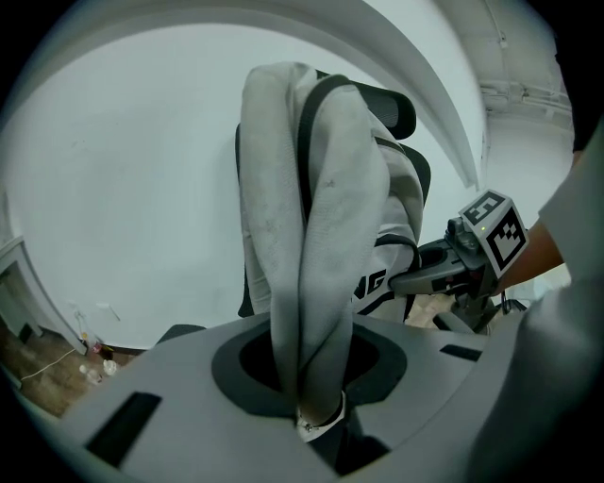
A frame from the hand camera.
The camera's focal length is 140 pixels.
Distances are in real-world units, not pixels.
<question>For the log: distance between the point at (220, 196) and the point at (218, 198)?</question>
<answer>around 7 mm</answer>
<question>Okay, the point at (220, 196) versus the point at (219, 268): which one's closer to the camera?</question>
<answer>the point at (220, 196)</answer>
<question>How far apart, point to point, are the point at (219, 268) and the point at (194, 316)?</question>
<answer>around 260 mm</answer>
